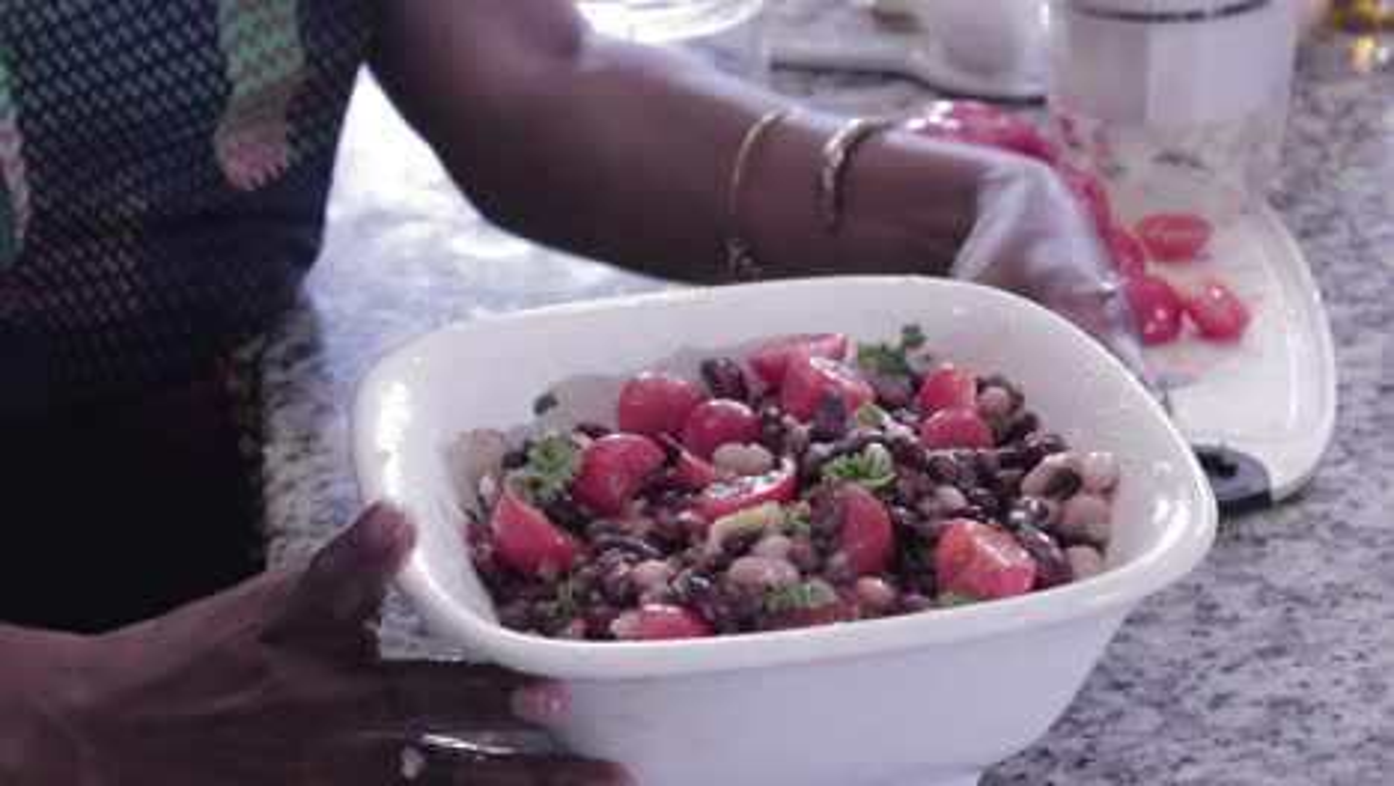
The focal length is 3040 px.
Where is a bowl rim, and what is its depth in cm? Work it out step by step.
Position in the image: (793, 641)
Opposite edges: (358, 486), (1210, 546)
Size in pixels = √((1210 − 358)² + (546 − 486)²) = 854 px
Physical size ≈ 22.9 cm
Distance from the camera = focal length × physical size ÷ size in pixels = 3040 × 22.9 ÷ 854 = 81.5 cm
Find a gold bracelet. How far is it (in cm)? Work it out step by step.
Position in the image: (734, 197)
Opposite edges: (734, 278), (764, 114)
Size in pixels = √((764 − 734)² + (278 − 114)²) = 167 px
Physical size ≈ 6.3 cm
Distance from the camera = focal length × physical size ÷ size in pixels = 3040 × 6.3 ÷ 167 = 114.7 cm
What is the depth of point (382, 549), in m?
0.845
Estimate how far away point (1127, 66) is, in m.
1.203
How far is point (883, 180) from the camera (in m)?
1.113
